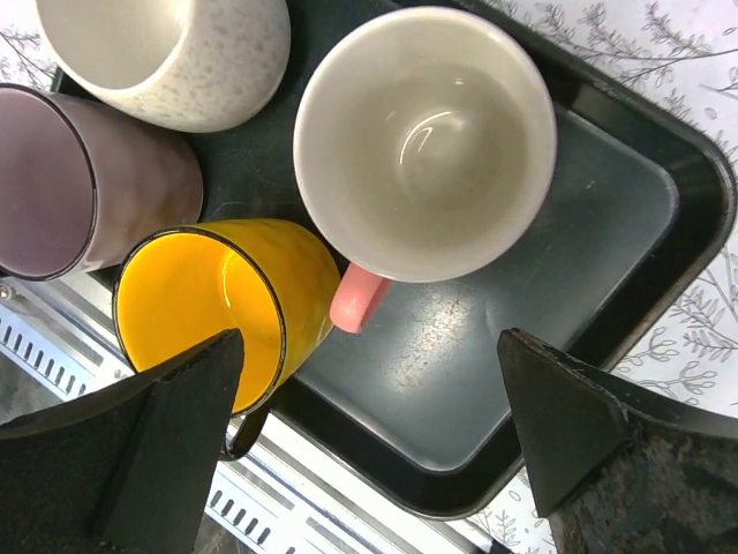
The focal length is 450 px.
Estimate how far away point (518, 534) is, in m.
0.27
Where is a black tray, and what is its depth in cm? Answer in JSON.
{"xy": [404, 398], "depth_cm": 27.2}
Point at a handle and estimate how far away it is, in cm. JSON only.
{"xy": [362, 289], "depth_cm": 16.8}
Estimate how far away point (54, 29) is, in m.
0.19
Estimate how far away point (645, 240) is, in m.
0.22
